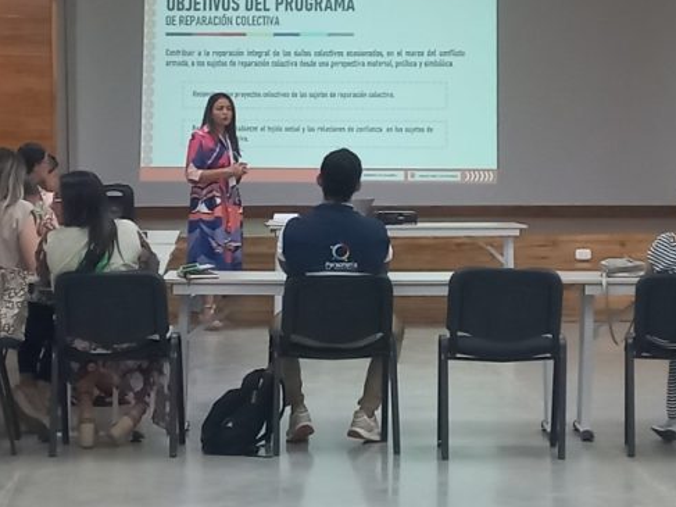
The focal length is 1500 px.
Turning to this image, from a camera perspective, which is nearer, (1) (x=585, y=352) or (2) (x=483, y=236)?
(1) (x=585, y=352)

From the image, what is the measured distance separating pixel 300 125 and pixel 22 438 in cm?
699

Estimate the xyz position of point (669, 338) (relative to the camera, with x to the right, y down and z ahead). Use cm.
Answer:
(132, 34, 599)

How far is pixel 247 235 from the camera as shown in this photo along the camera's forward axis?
11.8 m

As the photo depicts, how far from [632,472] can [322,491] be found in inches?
48.6

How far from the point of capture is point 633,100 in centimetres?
1485

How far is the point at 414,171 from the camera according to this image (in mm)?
13099

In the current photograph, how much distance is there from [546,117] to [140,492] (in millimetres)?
9992

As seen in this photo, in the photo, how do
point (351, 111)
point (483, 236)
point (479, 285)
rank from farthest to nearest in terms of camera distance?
point (351, 111) → point (483, 236) → point (479, 285)

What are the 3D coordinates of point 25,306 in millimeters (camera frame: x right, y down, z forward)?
(-1294, 218, 6279)

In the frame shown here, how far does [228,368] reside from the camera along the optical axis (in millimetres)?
8614

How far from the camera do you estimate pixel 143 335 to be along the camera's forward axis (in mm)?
6018

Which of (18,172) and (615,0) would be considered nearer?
(18,172)

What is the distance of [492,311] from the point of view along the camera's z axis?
19.7ft

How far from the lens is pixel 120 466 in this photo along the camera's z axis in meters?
5.96

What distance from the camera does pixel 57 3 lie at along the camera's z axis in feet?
39.8

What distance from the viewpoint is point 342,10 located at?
42.9 ft

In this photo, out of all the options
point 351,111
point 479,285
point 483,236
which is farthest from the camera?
point 351,111

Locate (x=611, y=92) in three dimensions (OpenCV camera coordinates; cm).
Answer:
(271, -160, 1484)

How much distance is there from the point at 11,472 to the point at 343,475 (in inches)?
50.4

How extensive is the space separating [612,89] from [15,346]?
31.7 ft

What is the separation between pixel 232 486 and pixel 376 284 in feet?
3.28

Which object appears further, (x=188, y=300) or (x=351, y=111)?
(x=351, y=111)
